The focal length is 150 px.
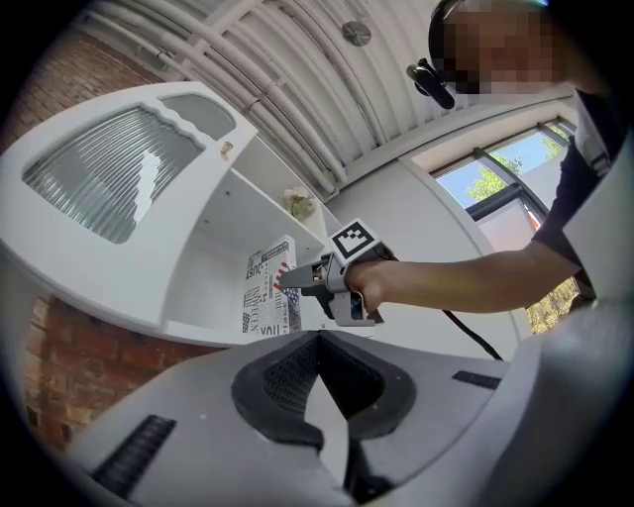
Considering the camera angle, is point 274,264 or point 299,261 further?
point 299,261

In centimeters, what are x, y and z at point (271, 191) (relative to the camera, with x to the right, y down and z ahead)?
(-23.1, -30.6, 69.7)

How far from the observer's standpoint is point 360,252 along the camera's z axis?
0.202 meters

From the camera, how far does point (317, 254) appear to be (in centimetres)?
57.4

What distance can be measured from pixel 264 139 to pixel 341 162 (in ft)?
3.309

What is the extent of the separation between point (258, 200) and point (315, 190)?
50.09 inches

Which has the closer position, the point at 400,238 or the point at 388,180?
the point at 400,238

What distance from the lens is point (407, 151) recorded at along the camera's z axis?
1366 millimetres

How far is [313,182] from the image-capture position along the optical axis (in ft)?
4.815

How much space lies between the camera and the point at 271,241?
19.31 inches

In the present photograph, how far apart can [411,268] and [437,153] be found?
2.008m

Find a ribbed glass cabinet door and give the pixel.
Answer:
(110, 183)

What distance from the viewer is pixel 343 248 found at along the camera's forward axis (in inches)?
8.61

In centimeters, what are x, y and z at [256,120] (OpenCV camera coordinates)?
(-50.1, -107.2, 91.9)

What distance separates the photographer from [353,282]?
0.669ft

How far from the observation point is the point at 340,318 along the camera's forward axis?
0.653 ft

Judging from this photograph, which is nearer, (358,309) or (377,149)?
(358,309)

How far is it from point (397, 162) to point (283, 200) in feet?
5.027
